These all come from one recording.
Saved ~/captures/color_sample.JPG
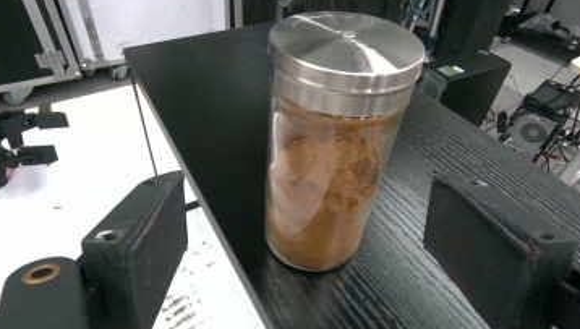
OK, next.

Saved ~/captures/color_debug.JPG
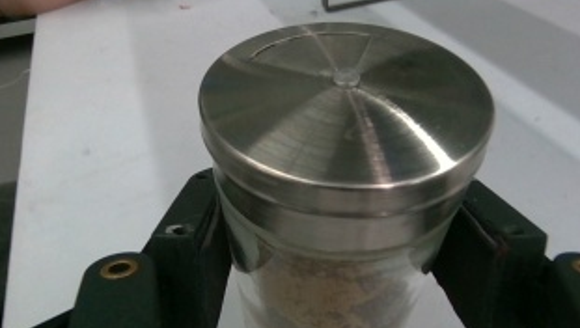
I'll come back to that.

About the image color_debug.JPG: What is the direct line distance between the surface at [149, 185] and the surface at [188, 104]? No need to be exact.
Around 8 cm.

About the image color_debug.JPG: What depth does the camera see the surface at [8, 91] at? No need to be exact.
The depth is 161 cm.

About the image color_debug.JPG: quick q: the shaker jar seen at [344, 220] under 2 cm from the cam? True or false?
False

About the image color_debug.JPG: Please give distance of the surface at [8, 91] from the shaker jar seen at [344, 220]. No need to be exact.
Roughly 195 cm.

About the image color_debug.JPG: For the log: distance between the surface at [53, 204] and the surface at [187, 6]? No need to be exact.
Approximately 28 cm.

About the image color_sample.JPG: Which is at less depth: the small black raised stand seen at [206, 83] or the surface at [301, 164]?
The surface at [301, 164] is nearer.

